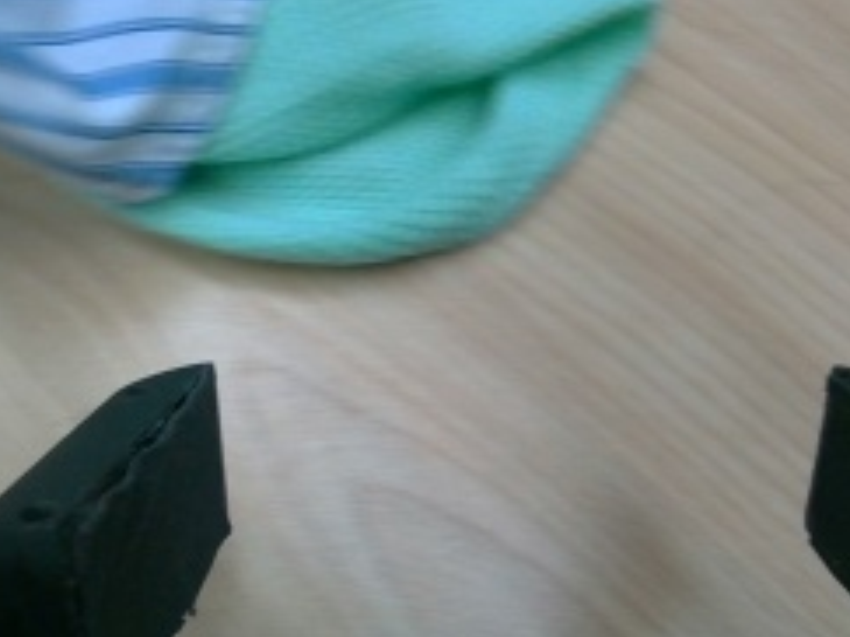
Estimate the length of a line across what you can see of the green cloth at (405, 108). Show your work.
Real size ≈ 6.0 cm
Edge pixels: (264, 24), (537, 188)
Size in pixels = √((537 − 264)² + (188 − 24)²) = 318 px
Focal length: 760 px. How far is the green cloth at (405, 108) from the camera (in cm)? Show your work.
Depth = focal length × real size / size in pixels = 760 × 6.0 / 318 = 14.3 cm
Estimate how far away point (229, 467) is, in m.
0.12
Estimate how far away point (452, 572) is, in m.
0.12
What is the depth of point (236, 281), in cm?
13.4
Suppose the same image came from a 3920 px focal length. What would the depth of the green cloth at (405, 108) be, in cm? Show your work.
Depth = focal length × real size / size in pixels = 3920 × 6.0 / 318 = 74.0 cm
